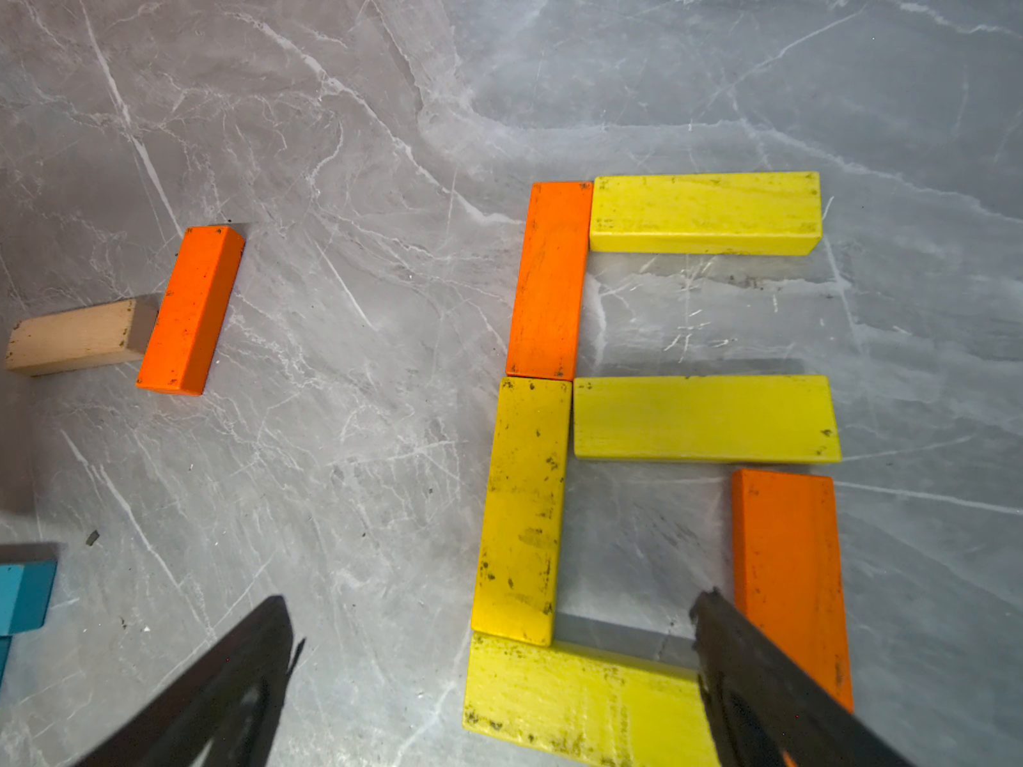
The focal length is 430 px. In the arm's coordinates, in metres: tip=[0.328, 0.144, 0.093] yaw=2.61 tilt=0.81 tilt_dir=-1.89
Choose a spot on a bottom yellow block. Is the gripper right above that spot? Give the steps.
Bottom yellow block: at (607, 709)
Where the gripper would land: (536, 585)
Offset right in the image ≈ 0.022 m
Offset up in the image ≈ -0.035 m
Image right, in the arm's axes = (cos(yaw), sin(yaw)) = (cos(2.61), sin(2.61)) = (-0.862, 0.507)
Image up, in the arm's axes = (-sin(yaw), cos(yaw)) = (-0.507, -0.862)
Move = offset right × image right + offset up × image up = 0.022 × (-0.862, 0.507) + (-0.035) × (-0.507, -0.862) = (-0.001, 0.041) m
Target = tip + move = (0.328, 0.144) + (-0.001, 0.041) = (0.327, 0.185) m
Length of the move = √((-0.001)² + 0.041²) = 0.041 m
Lined up (within 0.02 m)? 0.041 ≥ 0.02, so no
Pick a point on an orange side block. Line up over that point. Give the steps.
Orange side block: at (786, 531)
Where the gripper would land: (536, 585)
Offset right in the image ≈ 0.084 m
Offset up in the image ≈ 0.018 m
Image right, in the arm's axes = (cos(yaw), sin(yaw)) = (cos(2.61), sin(2.61)) = (-0.862, 0.507)
Image up, in the arm's axes = (-sin(yaw), cos(yaw)) = (-0.507, -0.862)
Move = offset right × image right + offset up × image up = 0.084 × (-0.862, 0.507) + 0.018 × (-0.507, -0.862) = (-0.082, 0.027) m
Target = tip + move = (0.328, 0.144) + (-0.082, 0.027) = (0.246, 0.171) m
Length of the move = √((-0.082)² + 0.027²) = 0.086 m
Lined up before moving (within 0.02 m)? 0.086 ≥ 0.02, so no
